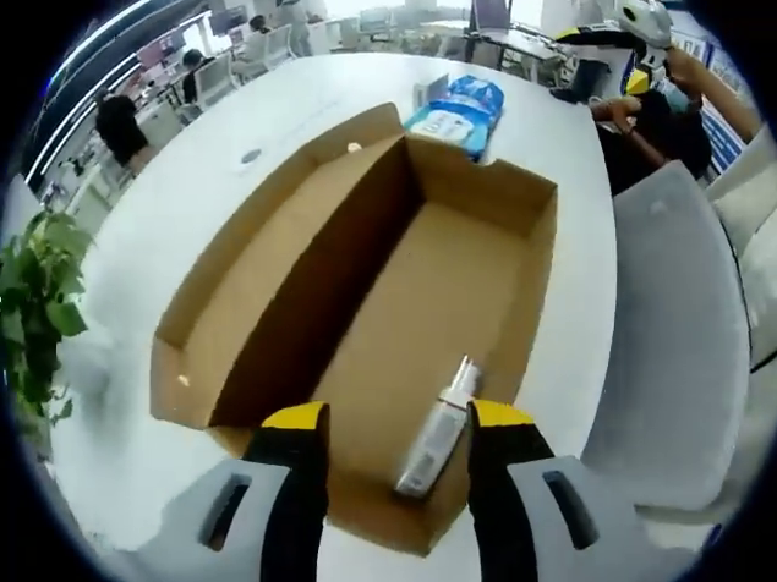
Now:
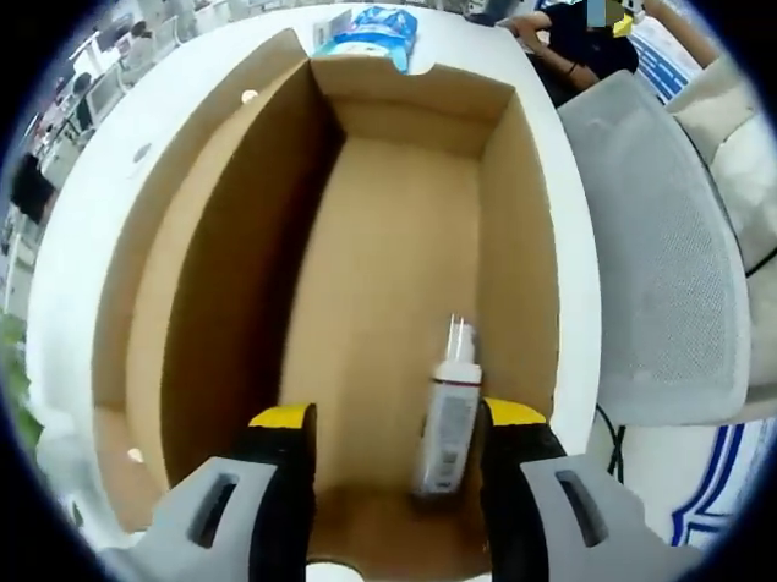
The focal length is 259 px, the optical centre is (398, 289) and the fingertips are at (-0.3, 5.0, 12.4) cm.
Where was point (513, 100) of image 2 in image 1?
[553, 196]
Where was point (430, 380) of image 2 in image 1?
[436, 398]
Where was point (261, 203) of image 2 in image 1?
[349, 242]
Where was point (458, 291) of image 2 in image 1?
[478, 341]
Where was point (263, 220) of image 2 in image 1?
[348, 254]
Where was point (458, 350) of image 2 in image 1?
[462, 382]
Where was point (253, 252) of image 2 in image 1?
[335, 276]
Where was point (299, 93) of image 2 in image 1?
[393, 160]
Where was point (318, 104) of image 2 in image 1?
[407, 169]
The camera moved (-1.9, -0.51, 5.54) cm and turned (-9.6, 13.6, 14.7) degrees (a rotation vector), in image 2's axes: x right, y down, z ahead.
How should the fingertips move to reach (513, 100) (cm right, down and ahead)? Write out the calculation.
Same point in image 1: (553, 196)
Lens distortion: too large to triangulate
Depth by eye: about 13.5 cm
Right of the camera: about 8.2 cm
Down from the camera: about -13.5 cm
Offset = (right, down, depth) - fingertips = (8.2, -13.5, 13.5) - (-0.3, 5.0, 12.4) = (8.5, -18.5, 1.1) cm
Between the fingers? no
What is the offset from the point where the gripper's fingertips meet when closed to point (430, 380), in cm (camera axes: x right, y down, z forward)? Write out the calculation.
Same point in image 1: (436, 398)
Lens distortion: too large to triangulate
Depth by eye: about 16.0 cm
Right of the camera: about 2.1 cm
Down from the camera: about 5.9 cm
Offset = (right, down, depth) - fingertips = (2.1, 5.9, 16.0) - (-0.3, 5.0, 12.4) = (2.4, 0.9, 3.6) cm
Between the fingers? no
